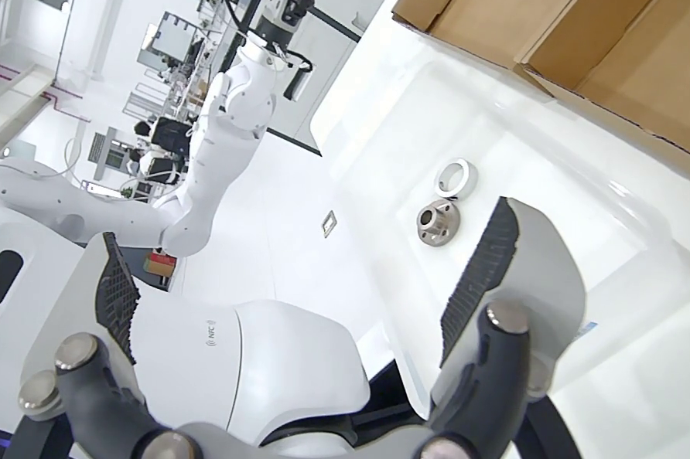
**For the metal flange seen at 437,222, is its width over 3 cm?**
Yes

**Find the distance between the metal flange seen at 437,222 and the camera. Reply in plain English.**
The metal flange seen at 437,222 has a depth from the camera of 41 cm.

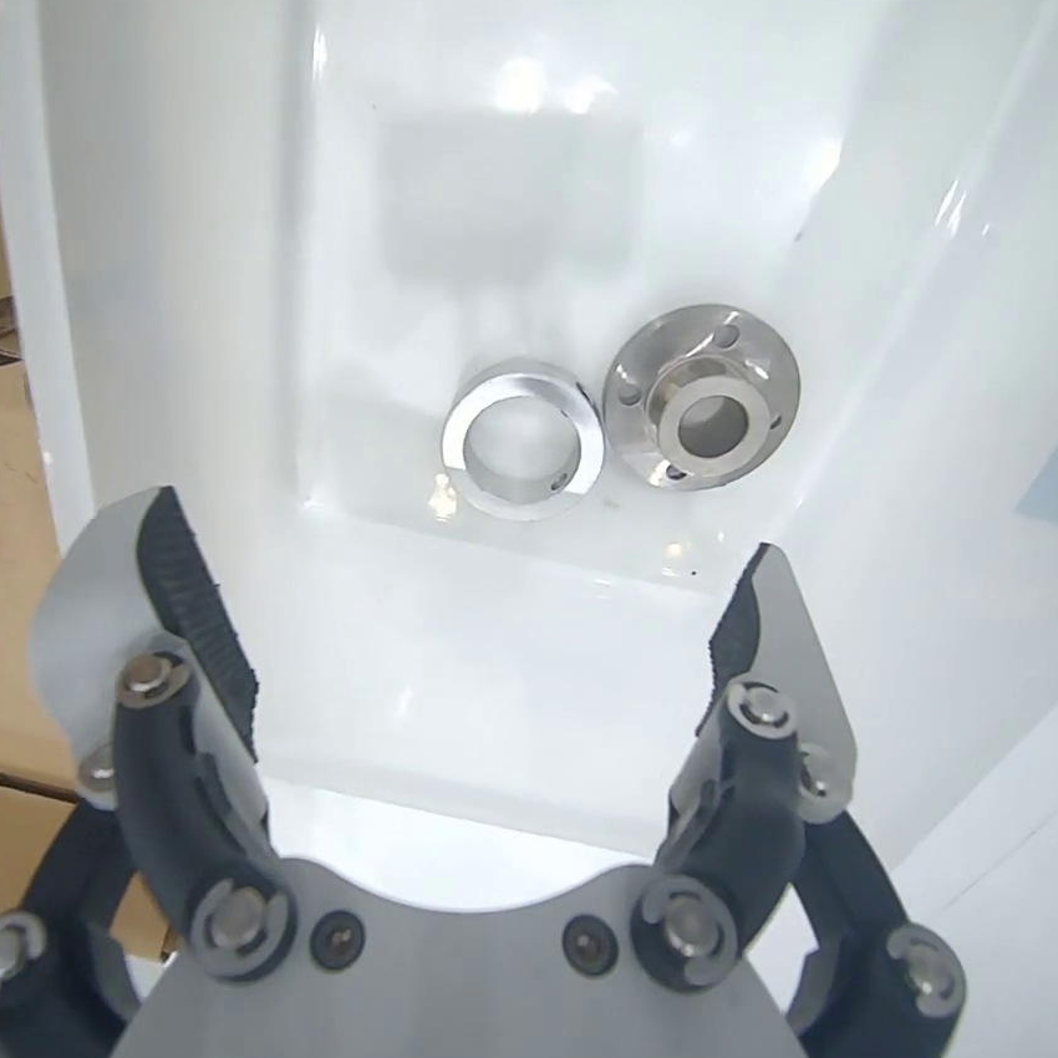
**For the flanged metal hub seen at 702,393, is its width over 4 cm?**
Yes

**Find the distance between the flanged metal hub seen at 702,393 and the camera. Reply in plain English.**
The flanged metal hub seen at 702,393 has a depth from the camera of 16 cm.

